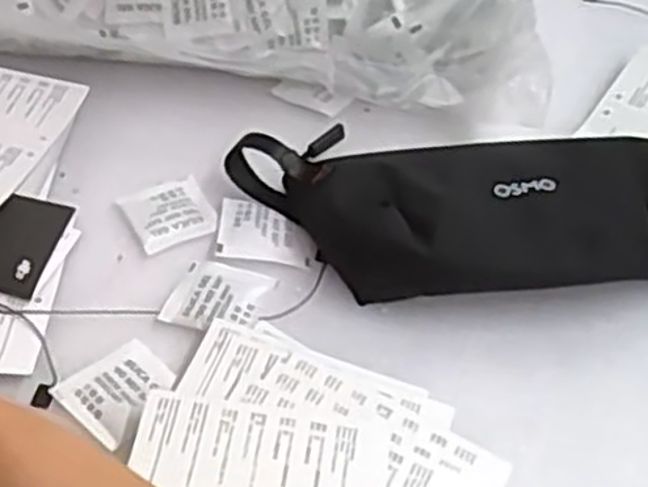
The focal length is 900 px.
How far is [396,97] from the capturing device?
18.21 inches

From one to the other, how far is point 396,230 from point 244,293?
7.1 cm

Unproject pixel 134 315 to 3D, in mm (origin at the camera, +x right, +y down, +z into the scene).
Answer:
(-81, 31, 378)

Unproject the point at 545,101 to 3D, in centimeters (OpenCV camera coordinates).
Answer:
(10.7, -6.9, 45.3)

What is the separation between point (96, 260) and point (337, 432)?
0.148 metres

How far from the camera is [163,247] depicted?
0.410 meters

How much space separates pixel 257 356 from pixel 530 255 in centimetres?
11.8

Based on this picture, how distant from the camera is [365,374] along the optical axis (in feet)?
1.144

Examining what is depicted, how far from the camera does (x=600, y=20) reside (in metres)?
0.578

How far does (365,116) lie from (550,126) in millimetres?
96

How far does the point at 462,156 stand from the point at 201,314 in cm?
15.1

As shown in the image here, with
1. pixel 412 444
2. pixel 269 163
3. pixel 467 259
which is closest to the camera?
pixel 412 444

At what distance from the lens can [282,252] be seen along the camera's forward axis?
410 mm

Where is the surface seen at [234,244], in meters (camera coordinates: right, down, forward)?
(-0.042, 0.001, 0.410)

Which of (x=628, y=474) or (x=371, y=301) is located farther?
(x=371, y=301)

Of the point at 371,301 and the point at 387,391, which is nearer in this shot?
the point at 387,391

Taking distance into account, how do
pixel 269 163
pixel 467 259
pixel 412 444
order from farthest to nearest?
pixel 269 163 > pixel 467 259 > pixel 412 444

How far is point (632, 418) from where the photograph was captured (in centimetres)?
36.5

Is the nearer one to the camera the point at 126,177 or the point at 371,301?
the point at 371,301

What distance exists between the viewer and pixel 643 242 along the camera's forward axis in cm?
39.3

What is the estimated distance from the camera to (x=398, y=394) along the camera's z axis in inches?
13.51

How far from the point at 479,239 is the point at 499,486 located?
0.354 feet

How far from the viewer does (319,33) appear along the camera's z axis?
463mm
